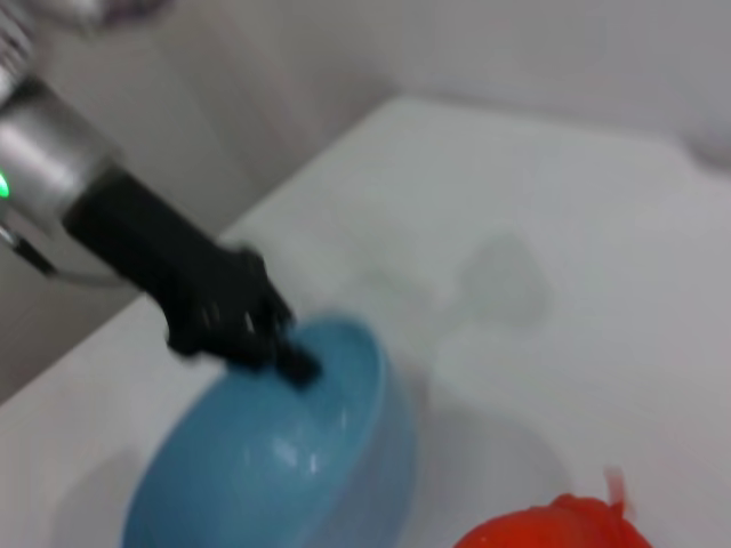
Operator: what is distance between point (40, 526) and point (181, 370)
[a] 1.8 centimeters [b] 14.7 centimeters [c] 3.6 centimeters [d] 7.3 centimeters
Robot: b
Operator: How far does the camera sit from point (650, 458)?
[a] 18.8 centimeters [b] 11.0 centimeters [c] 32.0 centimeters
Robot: c
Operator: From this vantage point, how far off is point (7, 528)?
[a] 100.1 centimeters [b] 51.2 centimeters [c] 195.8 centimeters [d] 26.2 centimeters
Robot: b
